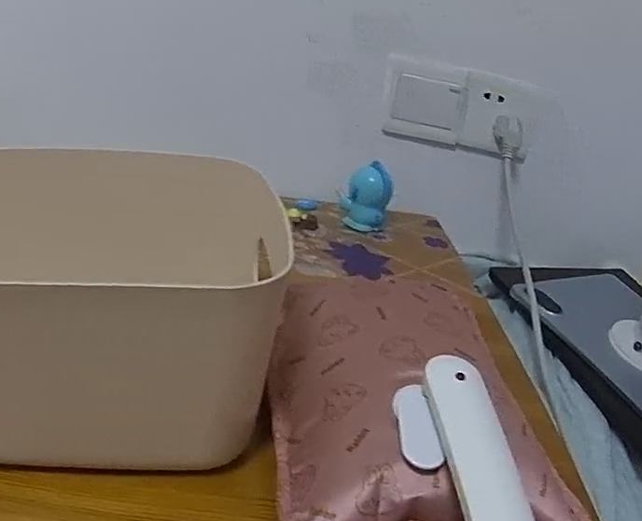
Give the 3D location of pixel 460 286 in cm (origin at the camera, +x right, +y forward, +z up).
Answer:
(12.6, 62.1, -2.0)

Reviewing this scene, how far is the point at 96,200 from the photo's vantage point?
1.477 ft

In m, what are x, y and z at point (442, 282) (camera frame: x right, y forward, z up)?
(0.110, 0.622, -0.018)

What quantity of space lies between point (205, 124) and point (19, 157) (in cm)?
31.8

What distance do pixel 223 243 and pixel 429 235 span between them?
0.32 m

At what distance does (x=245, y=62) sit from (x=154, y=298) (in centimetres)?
48.2

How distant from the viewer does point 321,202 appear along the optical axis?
76.6cm

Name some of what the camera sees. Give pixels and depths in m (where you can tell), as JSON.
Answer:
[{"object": "white charger handle", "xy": [485, 468], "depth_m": 0.278}, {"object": "pink hot-water bag", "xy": [343, 410]}, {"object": "beige plastic bin", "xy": [14, 347], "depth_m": 0.269}, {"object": "blue figurine", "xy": [369, 198], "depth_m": 0.688}]

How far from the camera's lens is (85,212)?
451mm

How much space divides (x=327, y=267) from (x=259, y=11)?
0.916 feet

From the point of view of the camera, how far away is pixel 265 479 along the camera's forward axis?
350 mm

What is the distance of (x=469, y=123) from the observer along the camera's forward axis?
753mm

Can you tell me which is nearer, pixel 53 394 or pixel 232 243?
pixel 53 394

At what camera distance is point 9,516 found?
29.1 cm

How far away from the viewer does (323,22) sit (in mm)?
695

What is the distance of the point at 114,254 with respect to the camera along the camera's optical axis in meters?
0.47

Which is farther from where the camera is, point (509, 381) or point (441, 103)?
point (441, 103)

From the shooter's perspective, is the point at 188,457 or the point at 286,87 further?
the point at 286,87
